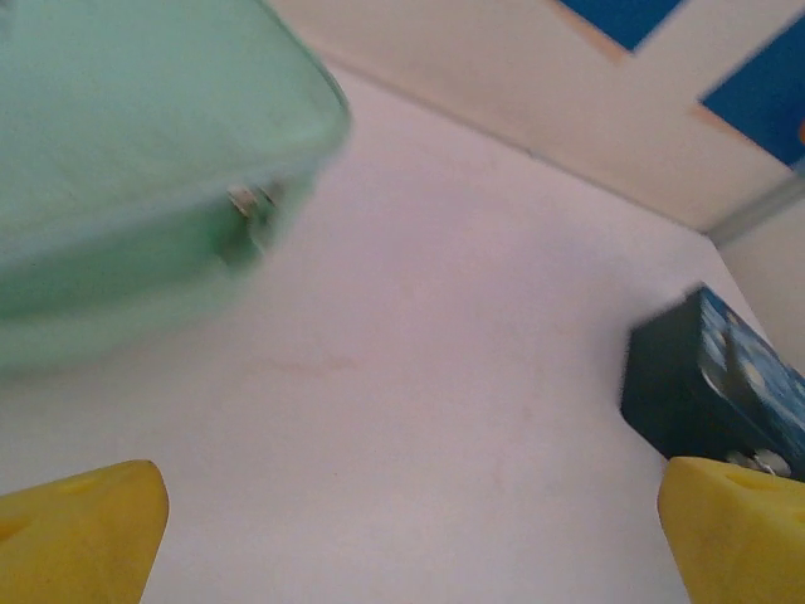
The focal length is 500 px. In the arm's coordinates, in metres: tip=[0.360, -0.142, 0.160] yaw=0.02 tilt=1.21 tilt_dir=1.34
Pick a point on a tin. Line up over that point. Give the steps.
Tin: pixel (698, 379)
Going straight down, the gripper lands at: (210, 595)
Offset right in the picture ≈ 0.283 m
Offset up in the picture ≈ 0.142 m
Picture right, in the arm's axes = (cos(yaw), sin(yaw)) = (cos(0.02), sin(0.02)) = (1.000, 0.020)
Picture up, in the arm's axes = (-sin(yaw), cos(yaw)) = (-0.020, 1.000)
Move = offset right × picture right + offset up × picture up = 0.283 × (1.000, 0.020) + 0.142 × (-0.020, 1.000) = (0.280, 0.148) m
Goal = tip + move = (0.360, -0.142) + (0.280, 0.148) = (0.640, 0.006) m
Distance to move = √(0.280² + 0.148²) = 0.317 m
Lined up before moving (within 0.02 m)? 0.317 ≥ 0.02, so no
